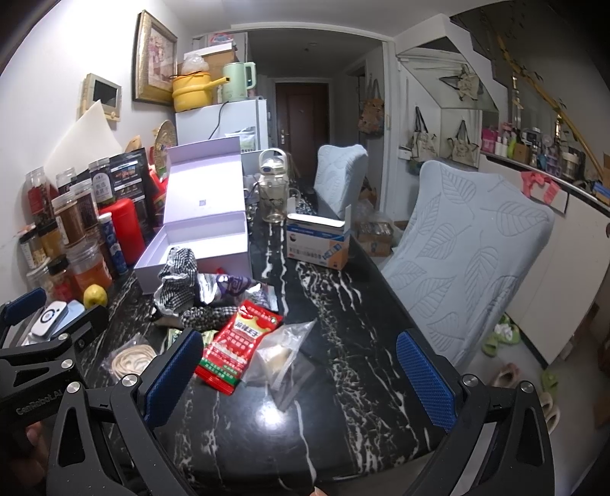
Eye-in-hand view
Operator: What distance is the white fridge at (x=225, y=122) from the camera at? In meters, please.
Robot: 1.043 m.
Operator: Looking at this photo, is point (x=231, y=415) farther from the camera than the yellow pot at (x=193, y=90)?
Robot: No.
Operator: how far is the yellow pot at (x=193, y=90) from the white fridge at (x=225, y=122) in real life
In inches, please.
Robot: 10.6 in.
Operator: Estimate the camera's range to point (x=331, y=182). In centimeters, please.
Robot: 91.3 cm.
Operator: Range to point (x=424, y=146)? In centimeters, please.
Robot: 177.2 cm.
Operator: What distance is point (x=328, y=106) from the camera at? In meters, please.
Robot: 3.377 m.
